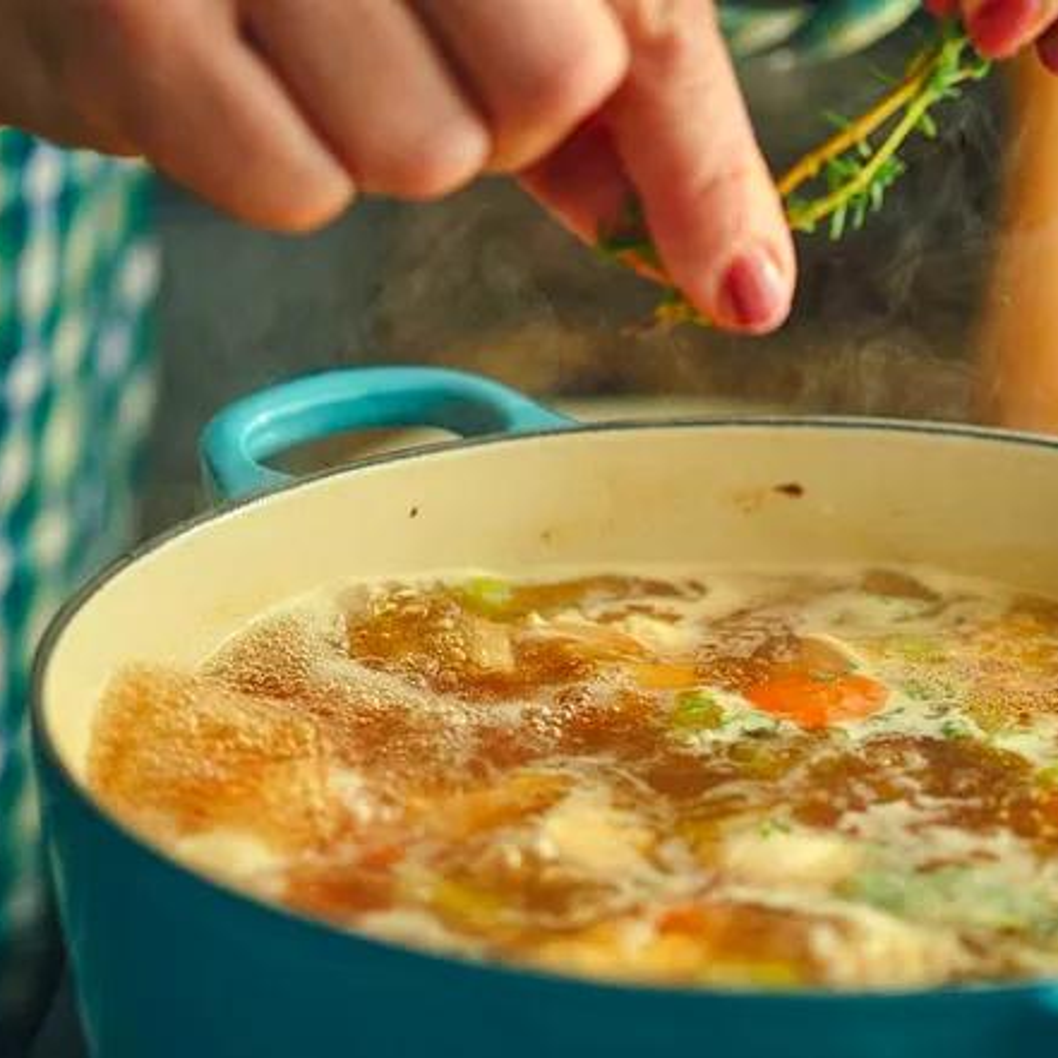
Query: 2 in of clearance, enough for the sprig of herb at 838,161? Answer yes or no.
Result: Yes
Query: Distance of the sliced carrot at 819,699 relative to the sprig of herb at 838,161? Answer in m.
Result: Around 0.102 m
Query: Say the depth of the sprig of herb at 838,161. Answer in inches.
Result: Around 26.3 in
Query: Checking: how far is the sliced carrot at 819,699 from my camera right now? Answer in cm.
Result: Around 65.1 cm
